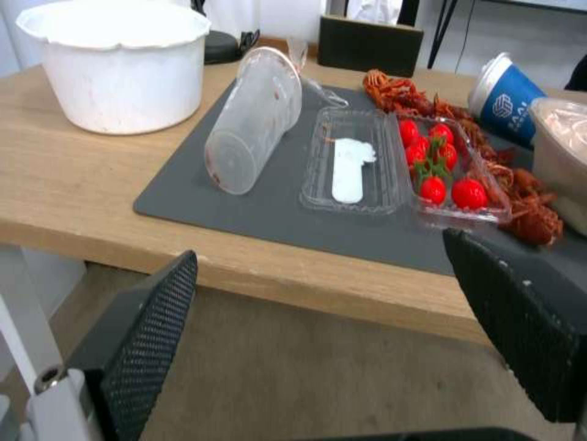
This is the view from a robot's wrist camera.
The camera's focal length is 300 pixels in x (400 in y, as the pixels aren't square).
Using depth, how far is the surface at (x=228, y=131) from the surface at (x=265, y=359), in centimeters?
88.6 cm
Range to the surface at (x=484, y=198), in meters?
0.309 m
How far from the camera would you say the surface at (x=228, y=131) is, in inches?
11.2 in
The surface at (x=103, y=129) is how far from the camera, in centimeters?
37.7 cm
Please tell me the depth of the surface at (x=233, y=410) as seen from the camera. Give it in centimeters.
93.9 cm
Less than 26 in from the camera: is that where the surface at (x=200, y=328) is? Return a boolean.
false
